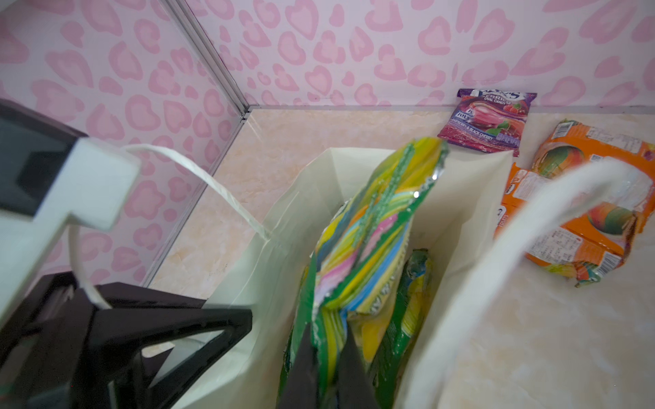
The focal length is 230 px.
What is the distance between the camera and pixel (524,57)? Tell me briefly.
The photo places pixel (524,57) at a depth of 404 millimetres.
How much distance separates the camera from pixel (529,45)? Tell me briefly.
The distance between the lens and pixel (529,45) is 389 millimetres.
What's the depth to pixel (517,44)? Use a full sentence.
Seen from the camera, pixel (517,44) lies at a depth of 393 millimetres.
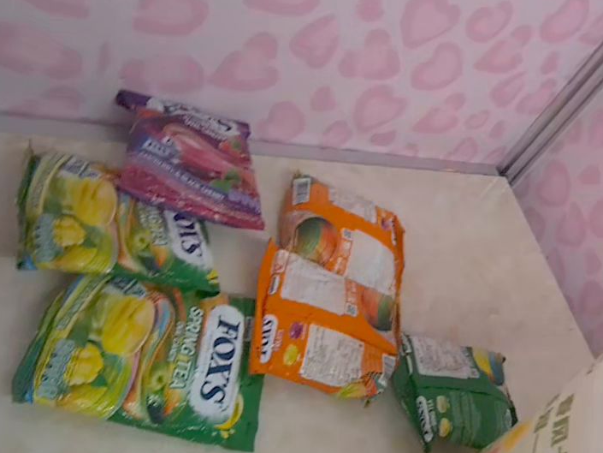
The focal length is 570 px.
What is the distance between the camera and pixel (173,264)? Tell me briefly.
The photo places pixel (173,264) at a depth of 537 millimetres.
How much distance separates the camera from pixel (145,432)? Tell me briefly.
The distance between the lens and pixel (145,432) is 490 millimetres.
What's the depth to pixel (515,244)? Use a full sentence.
Seen from the camera, pixel (515,244) lies at a depth of 810 millimetres.
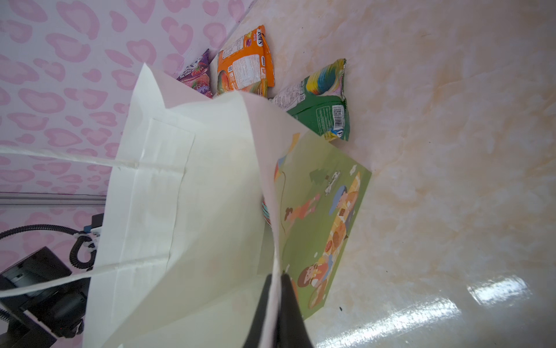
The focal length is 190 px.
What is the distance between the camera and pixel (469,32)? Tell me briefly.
The photo places pixel (469,32) at a depth of 248 millimetres.
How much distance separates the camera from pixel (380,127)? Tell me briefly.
The distance between the lens and pixel (380,127) is 292 millimetres.
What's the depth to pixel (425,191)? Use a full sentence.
Seen from the camera, pixel (425,191) lies at a depth of 255 millimetres.
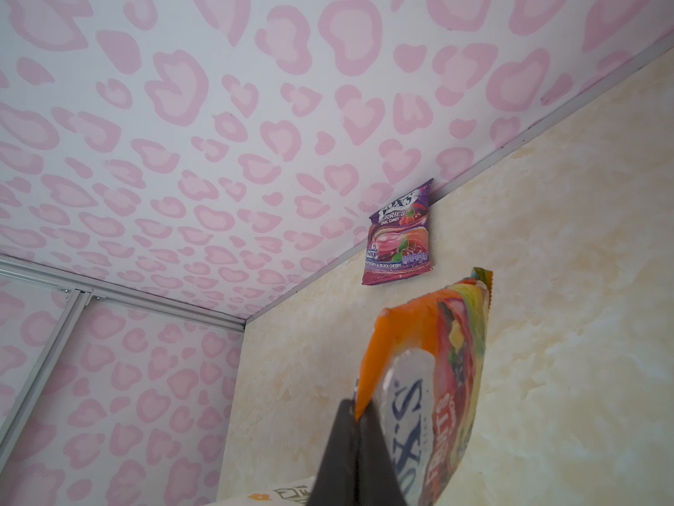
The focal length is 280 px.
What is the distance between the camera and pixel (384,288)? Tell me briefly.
The photo places pixel (384,288) at a depth of 480 millimetres.
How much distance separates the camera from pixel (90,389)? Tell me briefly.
The distance between the lens and pixel (90,389) is 675 millimetres.
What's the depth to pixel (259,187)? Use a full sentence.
Seen from the camera, pixel (259,187) lies at a depth of 497 millimetres.
